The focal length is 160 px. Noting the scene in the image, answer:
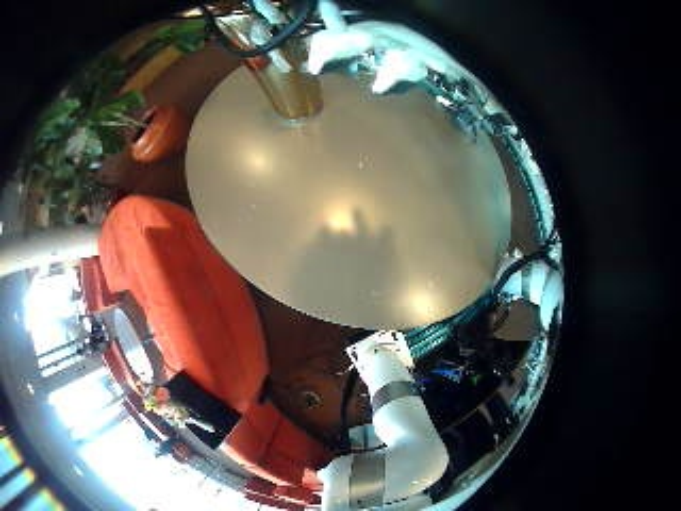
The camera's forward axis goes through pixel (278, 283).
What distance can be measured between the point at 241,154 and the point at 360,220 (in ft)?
0.90

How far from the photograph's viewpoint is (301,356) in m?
1.10

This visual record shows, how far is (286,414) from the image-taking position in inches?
48.84

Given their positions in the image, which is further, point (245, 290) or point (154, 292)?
point (245, 290)

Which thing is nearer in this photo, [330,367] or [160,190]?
[330,367]

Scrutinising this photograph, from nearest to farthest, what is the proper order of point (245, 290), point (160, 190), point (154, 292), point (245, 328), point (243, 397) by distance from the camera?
point (154, 292) < point (243, 397) < point (245, 328) < point (245, 290) < point (160, 190)

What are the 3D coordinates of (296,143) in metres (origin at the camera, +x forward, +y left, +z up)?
(0.237, -0.036, 0.264)

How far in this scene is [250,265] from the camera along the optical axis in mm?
310

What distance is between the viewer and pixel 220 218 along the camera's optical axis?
313 mm

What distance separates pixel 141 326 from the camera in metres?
1.28

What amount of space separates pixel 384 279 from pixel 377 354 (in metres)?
0.18

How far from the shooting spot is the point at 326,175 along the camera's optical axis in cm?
23.5

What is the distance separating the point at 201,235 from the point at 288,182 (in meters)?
0.94

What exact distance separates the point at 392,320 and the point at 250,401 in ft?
3.21

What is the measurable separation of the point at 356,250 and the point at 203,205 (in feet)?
1.10

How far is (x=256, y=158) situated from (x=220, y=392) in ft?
2.81

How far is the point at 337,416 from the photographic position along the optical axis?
3.584 feet

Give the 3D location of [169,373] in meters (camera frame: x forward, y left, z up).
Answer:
(1.071, 0.922, -0.770)

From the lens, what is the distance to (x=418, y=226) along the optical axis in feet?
0.66

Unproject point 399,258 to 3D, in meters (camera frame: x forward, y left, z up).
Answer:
(0.222, -0.200, 0.041)

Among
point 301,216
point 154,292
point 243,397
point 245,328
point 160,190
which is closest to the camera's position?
point 301,216

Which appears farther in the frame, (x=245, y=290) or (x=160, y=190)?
(x=160, y=190)

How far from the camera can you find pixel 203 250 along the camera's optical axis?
0.92 m
